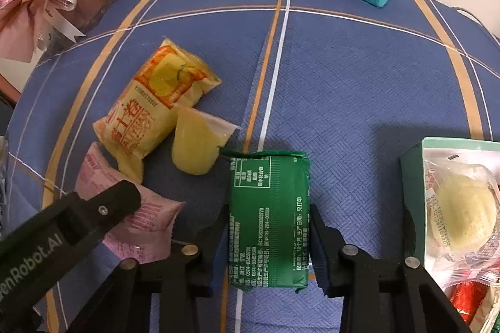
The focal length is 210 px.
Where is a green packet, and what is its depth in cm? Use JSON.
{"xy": [270, 182], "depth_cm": 10.5}
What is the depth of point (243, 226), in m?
0.097
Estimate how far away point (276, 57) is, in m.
0.162
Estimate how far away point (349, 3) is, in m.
0.189
